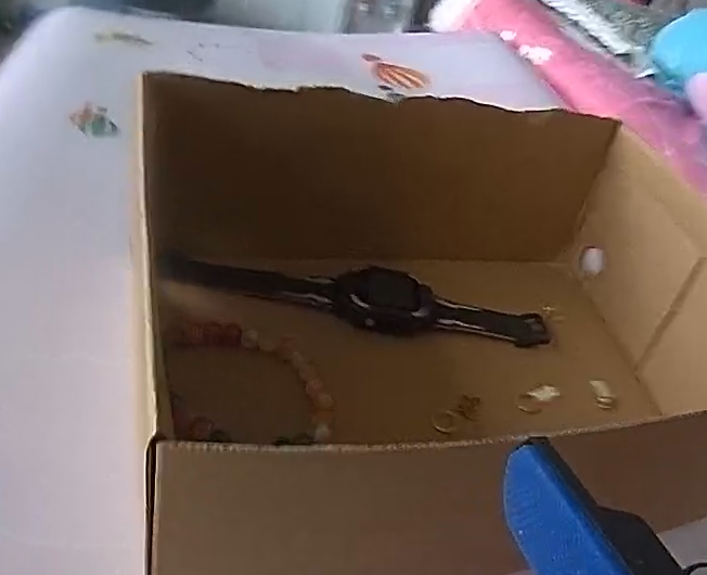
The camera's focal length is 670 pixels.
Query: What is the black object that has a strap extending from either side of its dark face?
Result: It is a wristwatch.
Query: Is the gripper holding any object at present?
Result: The gripper does not appear to be holding anything.
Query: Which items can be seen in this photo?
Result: A cardboard box, a black watch, a beaded bracelet, several small pieces of jewellery, a pale printed surface, a pink item and a blue-and-black gripper part are visible.
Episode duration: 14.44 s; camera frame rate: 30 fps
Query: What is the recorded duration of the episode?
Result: 14.44 s
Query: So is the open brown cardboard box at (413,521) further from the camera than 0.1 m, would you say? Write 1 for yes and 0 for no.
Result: 1
